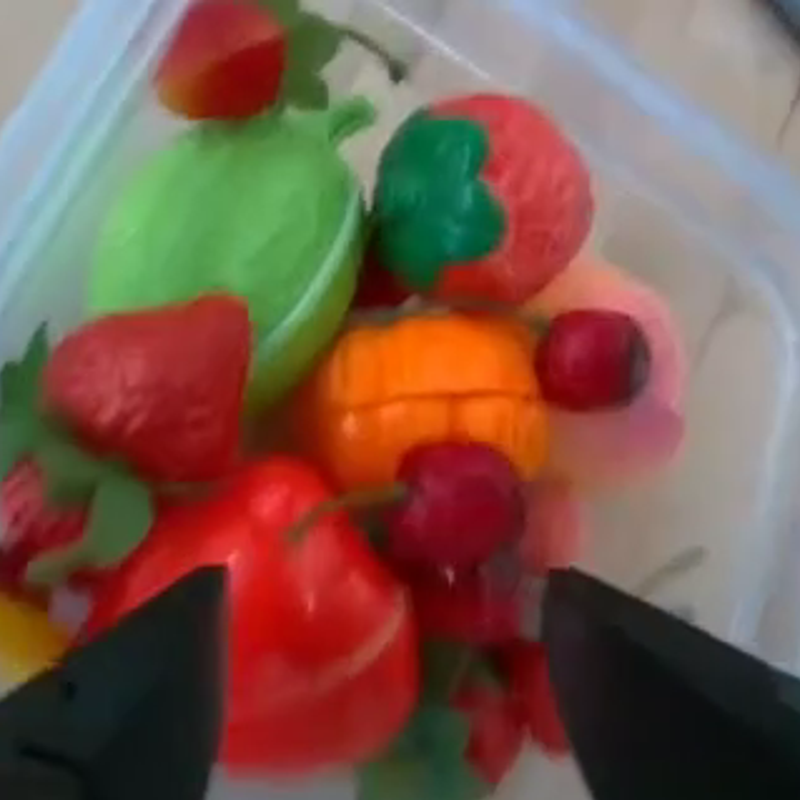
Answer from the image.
| width of the small red berry at column 595, row 362 | 2.4 cm |
| shallower of the small red berry at column 595, row 362 and the large red strawberry at column 144, row 377 | the large red strawberry |
| the large red strawberry at column 144, row 377 breadth | 3.1 cm |
